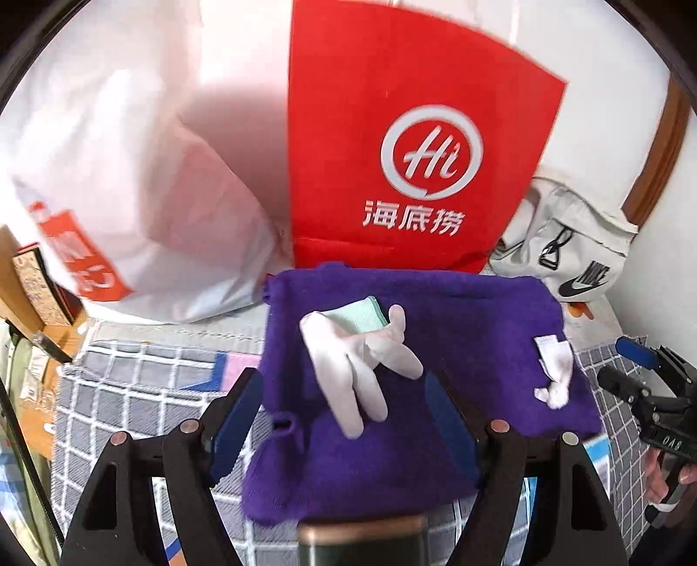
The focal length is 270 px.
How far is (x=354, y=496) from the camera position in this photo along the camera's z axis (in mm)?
153

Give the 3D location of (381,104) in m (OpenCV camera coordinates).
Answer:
(0.026, -0.139, 0.148)

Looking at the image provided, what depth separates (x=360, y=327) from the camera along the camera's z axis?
0.810 ft

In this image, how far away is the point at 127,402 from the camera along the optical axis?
0.581 ft

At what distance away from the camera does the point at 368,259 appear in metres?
0.272

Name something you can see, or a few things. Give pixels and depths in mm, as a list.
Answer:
- white glove [357, 370]: 191 mm
- purple towel [458, 322]: 275 mm
- checked grey cover [144, 383]: 192 mm

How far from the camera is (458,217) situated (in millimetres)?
229

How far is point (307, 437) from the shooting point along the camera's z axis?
18.9 centimetres

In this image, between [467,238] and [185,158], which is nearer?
[185,158]

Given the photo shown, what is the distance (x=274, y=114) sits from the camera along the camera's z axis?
8.99 inches

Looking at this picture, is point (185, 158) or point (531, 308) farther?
point (531, 308)

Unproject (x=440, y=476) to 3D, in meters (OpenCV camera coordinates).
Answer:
(0.078, 0.142, 0.175)

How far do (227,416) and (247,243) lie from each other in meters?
0.178

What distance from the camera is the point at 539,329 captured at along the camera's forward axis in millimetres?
267

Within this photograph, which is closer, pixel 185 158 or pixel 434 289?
pixel 185 158

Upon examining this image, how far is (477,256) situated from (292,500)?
294mm

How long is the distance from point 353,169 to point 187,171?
12.4 centimetres

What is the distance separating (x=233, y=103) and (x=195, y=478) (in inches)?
12.41
